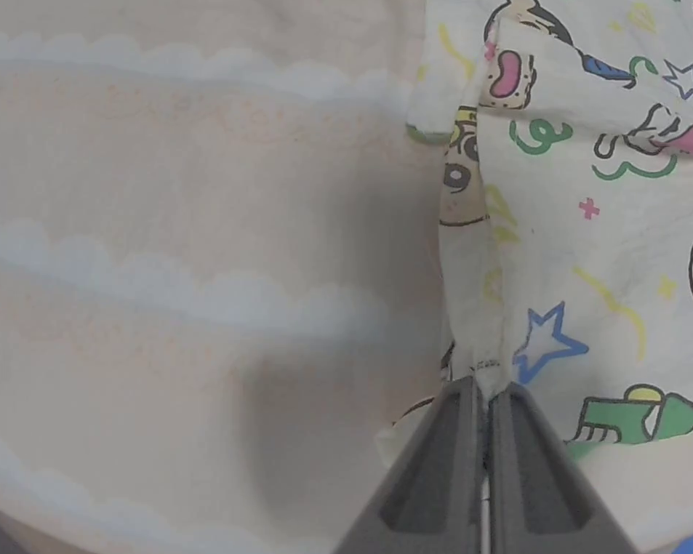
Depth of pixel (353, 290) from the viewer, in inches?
4.4 in
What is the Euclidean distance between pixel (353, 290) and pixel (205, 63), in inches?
3.8 in
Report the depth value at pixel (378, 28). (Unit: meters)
0.126 m
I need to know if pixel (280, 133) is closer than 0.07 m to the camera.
no
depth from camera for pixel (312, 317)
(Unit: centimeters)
11.2 cm
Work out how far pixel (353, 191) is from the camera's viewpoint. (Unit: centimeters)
11.7 cm
